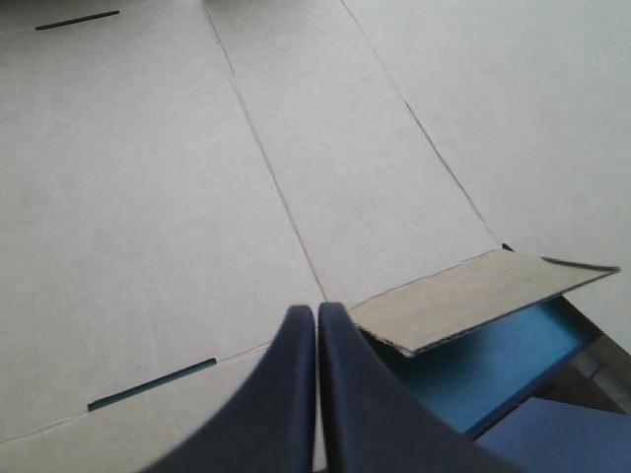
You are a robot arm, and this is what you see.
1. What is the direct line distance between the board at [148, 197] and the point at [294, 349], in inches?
about 8.5 inches
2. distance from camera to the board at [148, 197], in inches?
about 11.2 inches
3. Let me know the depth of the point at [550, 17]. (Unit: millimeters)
about 372 millimeters
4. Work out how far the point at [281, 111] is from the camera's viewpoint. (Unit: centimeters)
about 31.3 centimeters
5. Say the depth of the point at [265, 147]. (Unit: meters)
about 0.300 meters
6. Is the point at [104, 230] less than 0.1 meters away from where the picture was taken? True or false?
false
